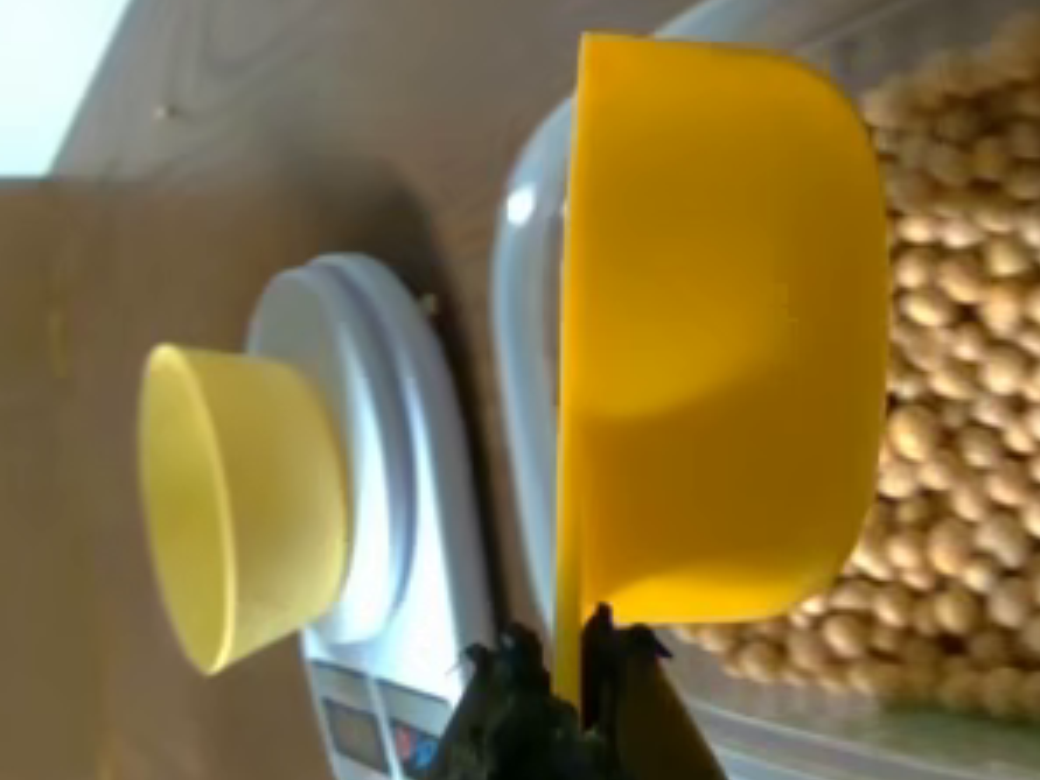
Prompt: Which is nearer to the camera, would you say: the pale yellow bowl at pixel (243, 480) or the scoop at pixel (726, 285)?
Response: The scoop.

Prompt: How wide does the hand have to open to take the scoop at pixel (726, 285)?
Response: 3.3 centimeters.

Prompt: Need the scoop at pixel (726, 285)'s length.
Response: 5.8 centimeters.

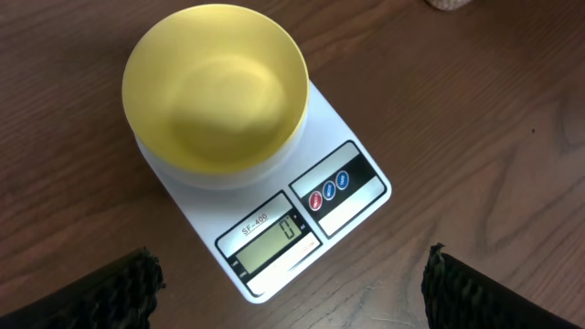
Prompt: How wide does the hand have to open to take the display at pixel (279, 236)?
Response: 1.9 centimeters.

Prompt: Need the display at pixel (279, 236)'s length.
Response: 5.1 centimeters.

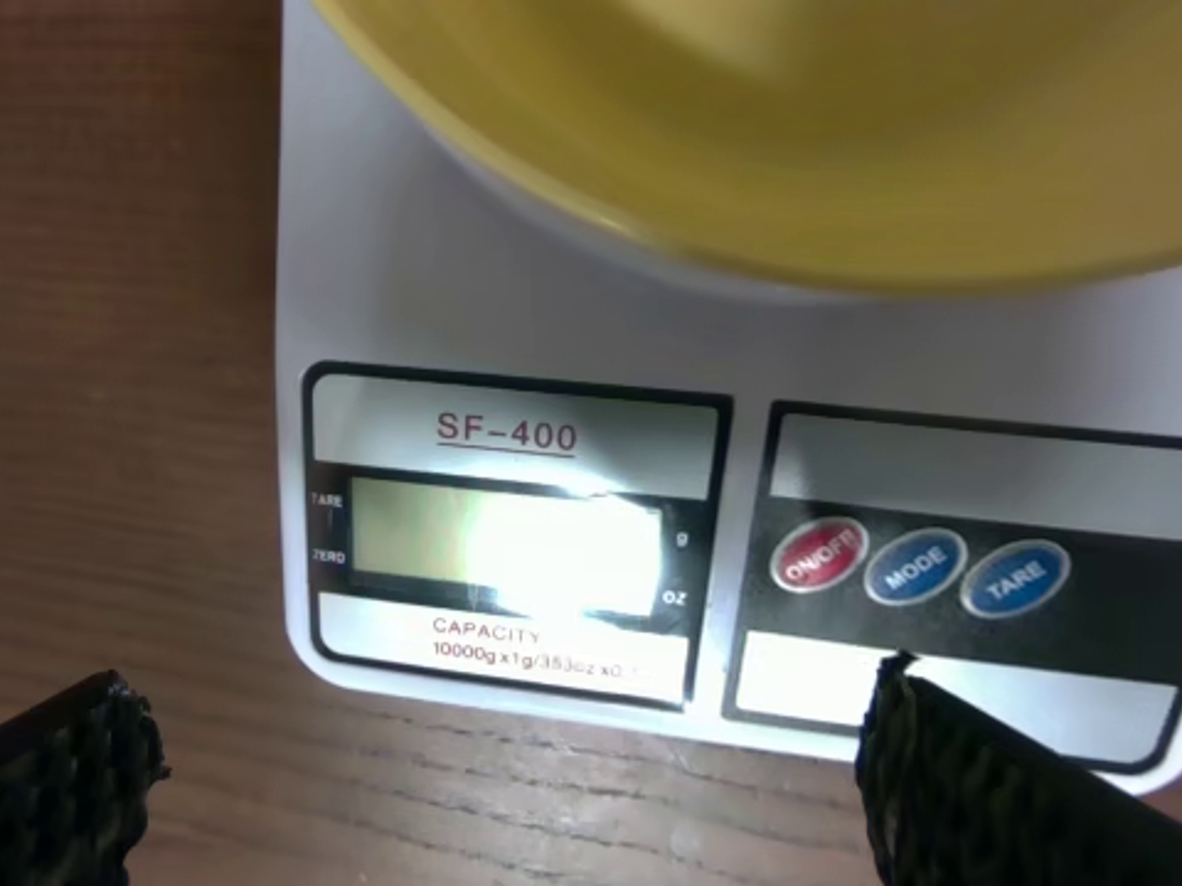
Prompt: How wide does the hand have to open to take the red button at pixel (823, 550)?
Response: 1.1 centimeters.

Prompt: Need the blue button at pixel (914, 567)'s length.
Response: 1.6 centimeters.

